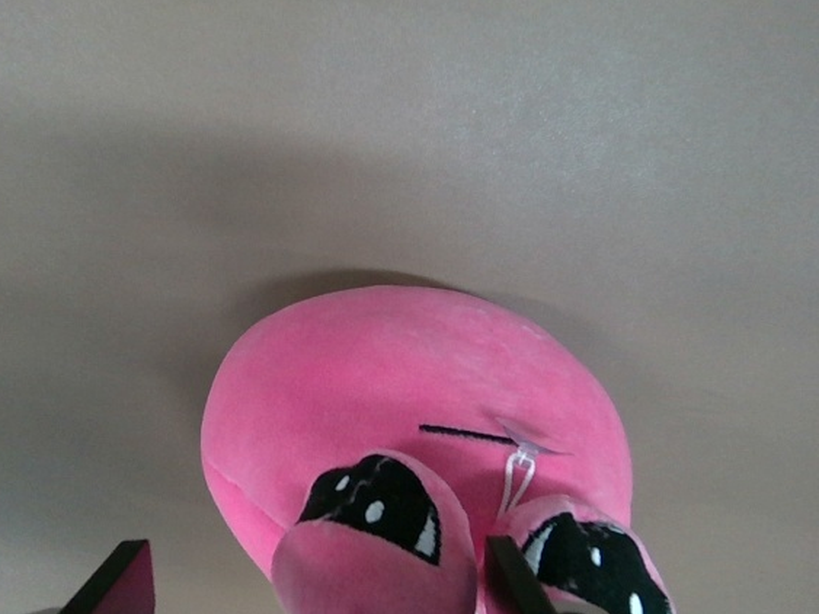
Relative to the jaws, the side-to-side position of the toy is 2.2 centimeters right.
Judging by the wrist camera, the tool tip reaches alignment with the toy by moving up.
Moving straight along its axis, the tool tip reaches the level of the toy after 3.0 centimeters.
